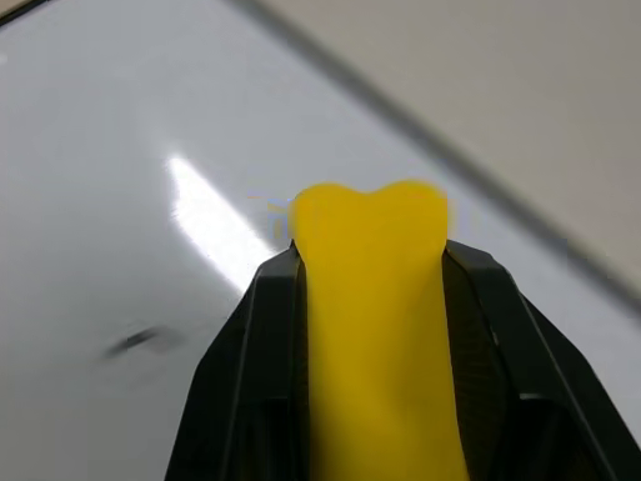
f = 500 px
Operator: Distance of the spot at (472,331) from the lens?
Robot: 75 mm
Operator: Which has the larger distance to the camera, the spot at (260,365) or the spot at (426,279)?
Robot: The spot at (426,279)
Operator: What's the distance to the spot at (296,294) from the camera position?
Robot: 79 mm
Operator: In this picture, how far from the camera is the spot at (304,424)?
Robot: 69 mm
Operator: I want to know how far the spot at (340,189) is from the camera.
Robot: 103 mm
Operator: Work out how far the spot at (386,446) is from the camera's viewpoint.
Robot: 80 mm
